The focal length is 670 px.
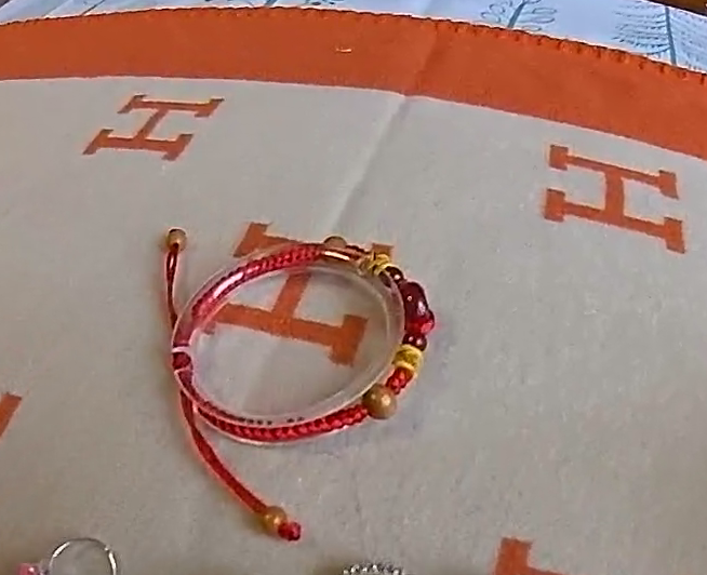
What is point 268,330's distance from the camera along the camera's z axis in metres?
0.172

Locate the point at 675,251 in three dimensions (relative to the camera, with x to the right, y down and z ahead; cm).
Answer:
(9.7, -1.5, 18.6)

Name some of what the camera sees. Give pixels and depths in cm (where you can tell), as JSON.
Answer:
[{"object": "orange H-patterned blanket", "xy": [66, 285], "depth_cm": 19.1}, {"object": "clear bangle", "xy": [297, 351]}]

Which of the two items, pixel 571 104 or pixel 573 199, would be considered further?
pixel 571 104

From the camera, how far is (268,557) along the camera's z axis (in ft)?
0.421

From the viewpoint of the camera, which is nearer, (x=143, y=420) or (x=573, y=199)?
(x=143, y=420)

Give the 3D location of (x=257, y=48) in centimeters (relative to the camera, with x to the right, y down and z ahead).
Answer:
(-4.4, -11.3, 29.2)

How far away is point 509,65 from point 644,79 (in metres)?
0.060

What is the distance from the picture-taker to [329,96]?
25.4cm

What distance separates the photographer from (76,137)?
0.254m

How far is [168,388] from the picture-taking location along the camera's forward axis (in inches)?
6.32

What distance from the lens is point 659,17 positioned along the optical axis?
326mm

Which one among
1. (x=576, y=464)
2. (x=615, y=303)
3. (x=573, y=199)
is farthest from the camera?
(x=573, y=199)

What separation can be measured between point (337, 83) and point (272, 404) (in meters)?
0.154

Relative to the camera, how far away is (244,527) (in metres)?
0.133

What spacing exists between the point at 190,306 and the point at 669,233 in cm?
14.5

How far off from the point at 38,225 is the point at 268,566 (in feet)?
0.499

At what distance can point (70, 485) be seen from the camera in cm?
14.3
